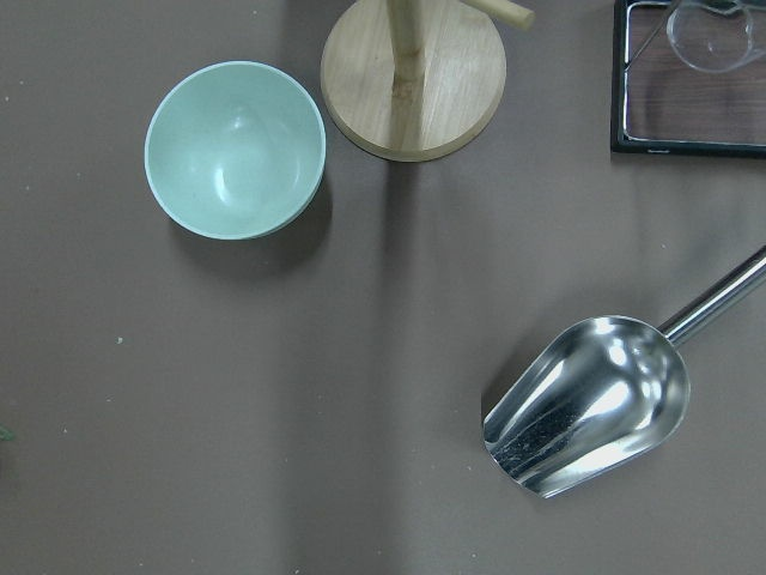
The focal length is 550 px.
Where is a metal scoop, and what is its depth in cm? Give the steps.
Location: (602, 395)
Opposite edges: (611, 317), (669, 434)
Size in the image = √((669 − 611)² + (434 − 317)²) = 131 px
Physical size ≈ 8.7 cm
Distance from the camera = focal length × physical size / size in the image = 550 × 8.7 / 131 = 36.5 cm
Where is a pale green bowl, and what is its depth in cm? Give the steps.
Location: (235, 137)
Opposite edges: (145, 150), (324, 150)
Size in the image = 324 − 145 = 179 px
Physical size ≈ 13.3 cm
Distance from the camera = focal length × physical size / size in the image = 550 × 13.3 / 179 = 40.9 cm
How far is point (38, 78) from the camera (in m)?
0.483
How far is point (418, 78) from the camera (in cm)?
44.3
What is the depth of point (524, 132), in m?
0.445
